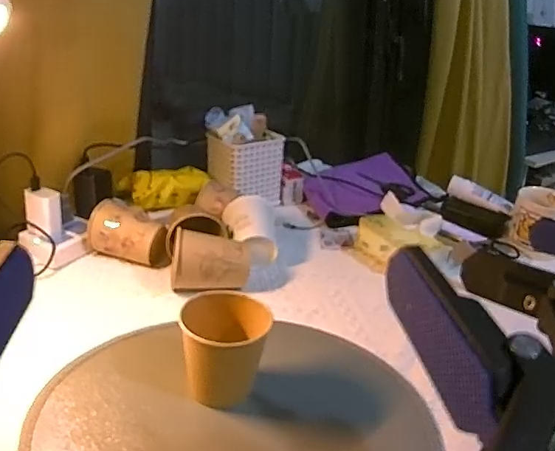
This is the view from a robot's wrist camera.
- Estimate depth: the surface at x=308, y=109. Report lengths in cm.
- Approximately 134.2 centimetres.
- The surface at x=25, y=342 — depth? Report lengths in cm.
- Looks like 38.7 centimetres.
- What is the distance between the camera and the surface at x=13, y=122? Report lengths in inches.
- Somewhere near 20.2 inches.
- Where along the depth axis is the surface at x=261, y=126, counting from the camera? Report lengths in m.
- Maybe 0.726 metres.
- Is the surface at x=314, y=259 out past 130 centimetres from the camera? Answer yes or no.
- no
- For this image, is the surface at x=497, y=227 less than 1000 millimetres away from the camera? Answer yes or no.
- yes
